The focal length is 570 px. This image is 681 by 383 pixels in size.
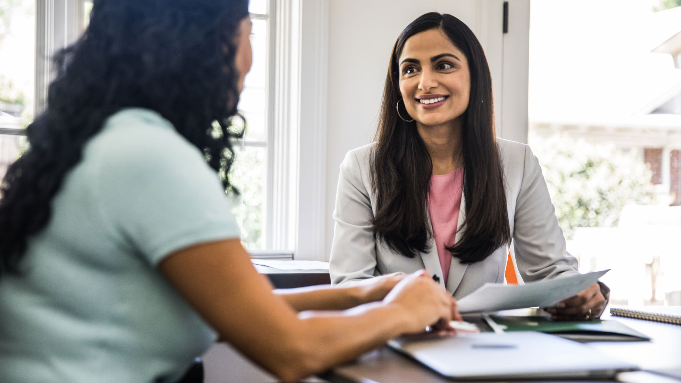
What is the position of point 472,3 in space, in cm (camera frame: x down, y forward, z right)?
(-88, 267, 62)

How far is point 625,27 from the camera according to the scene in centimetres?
314

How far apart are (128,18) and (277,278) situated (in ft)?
4.10

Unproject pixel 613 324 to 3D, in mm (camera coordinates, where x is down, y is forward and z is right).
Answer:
(240, 1031, 493)

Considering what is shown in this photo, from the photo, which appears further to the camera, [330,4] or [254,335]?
[330,4]

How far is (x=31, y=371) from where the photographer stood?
0.61 m

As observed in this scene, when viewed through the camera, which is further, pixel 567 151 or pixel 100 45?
pixel 567 151

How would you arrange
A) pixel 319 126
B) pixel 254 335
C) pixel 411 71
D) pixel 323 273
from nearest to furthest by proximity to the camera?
pixel 254 335 < pixel 411 71 < pixel 323 273 < pixel 319 126

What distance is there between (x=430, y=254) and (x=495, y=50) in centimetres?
160

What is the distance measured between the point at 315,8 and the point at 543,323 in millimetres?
1810

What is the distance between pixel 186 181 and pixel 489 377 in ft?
1.32

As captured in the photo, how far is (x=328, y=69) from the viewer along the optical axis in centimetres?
247

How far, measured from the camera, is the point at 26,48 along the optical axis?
2293 millimetres

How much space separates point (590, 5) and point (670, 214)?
1238 mm

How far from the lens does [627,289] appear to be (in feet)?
11.2

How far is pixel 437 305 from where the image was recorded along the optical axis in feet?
2.57

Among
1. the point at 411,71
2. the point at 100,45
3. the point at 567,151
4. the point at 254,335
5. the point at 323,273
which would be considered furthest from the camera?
the point at 567,151

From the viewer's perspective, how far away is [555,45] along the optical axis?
303 centimetres

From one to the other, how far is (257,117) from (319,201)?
0.50 meters

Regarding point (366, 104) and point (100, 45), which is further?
point (366, 104)

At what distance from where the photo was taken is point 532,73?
293 centimetres

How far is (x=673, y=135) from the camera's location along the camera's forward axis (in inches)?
127

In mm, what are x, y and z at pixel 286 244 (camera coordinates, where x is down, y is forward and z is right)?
(233, 2525, -238)
